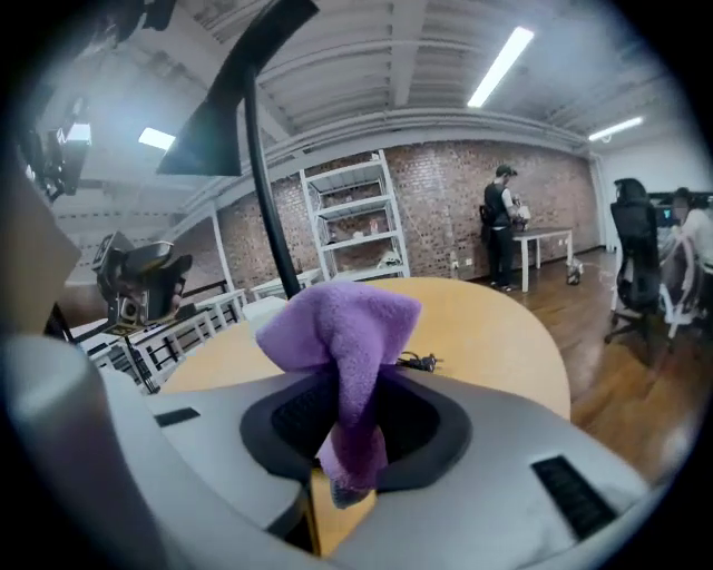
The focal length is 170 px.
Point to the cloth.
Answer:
(340, 335)

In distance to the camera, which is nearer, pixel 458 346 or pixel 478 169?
pixel 458 346

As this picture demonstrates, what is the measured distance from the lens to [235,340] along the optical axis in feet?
1.593

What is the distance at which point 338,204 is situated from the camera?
2.339 meters

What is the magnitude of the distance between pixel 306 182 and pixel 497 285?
2.790 meters

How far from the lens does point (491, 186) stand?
154.7 cm

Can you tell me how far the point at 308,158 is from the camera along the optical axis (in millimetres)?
2225

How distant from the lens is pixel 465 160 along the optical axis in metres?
1.957

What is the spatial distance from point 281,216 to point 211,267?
6.574ft

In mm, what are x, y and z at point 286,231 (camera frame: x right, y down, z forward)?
(-1175, -805, 2551)

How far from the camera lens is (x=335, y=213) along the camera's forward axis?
2.045m

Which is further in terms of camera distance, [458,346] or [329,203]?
[329,203]

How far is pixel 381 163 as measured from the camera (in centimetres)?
161.7

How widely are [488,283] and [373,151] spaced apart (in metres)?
2.574

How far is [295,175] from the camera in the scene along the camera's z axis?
92.33 inches

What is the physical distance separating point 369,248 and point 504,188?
6.374ft

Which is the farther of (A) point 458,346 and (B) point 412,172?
(B) point 412,172

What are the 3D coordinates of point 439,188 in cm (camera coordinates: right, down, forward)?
(117.8, -133.5, 211.9)
